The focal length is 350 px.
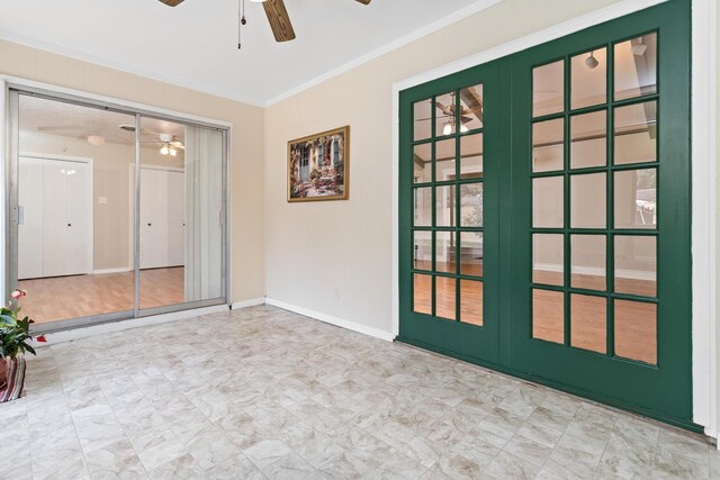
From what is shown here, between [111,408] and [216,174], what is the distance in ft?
10.1

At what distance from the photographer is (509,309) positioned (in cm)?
257

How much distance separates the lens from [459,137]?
9.31ft

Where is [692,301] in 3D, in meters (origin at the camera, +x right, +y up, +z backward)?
(1.78, -0.33, -1.89)

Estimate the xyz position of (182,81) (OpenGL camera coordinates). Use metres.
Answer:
(-2.08, 1.86, -4.14)

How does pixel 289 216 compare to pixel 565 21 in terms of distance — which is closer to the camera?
pixel 565 21

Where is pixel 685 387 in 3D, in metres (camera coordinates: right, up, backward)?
(1.76, -0.80, -1.91)

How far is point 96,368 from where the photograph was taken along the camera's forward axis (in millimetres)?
2756

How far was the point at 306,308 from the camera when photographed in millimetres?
4336

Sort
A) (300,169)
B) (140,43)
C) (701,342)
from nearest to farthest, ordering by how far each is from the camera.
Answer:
(701,342) → (140,43) → (300,169)

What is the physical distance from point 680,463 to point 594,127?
6.07 feet

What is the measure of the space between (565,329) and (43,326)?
14.7 ft

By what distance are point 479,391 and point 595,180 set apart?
1.56 meters

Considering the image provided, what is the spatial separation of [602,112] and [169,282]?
459cm

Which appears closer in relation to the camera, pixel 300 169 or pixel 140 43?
pixel 140 43

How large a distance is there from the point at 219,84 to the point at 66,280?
2835mm

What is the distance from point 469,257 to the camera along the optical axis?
2.82 m

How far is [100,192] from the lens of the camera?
12.8ft

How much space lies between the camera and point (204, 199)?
14.6 ft

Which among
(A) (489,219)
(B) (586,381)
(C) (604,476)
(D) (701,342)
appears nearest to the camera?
(C) (604,476)

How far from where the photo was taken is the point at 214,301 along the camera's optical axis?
4539mm

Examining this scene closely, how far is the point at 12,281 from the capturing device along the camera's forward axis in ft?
10.6
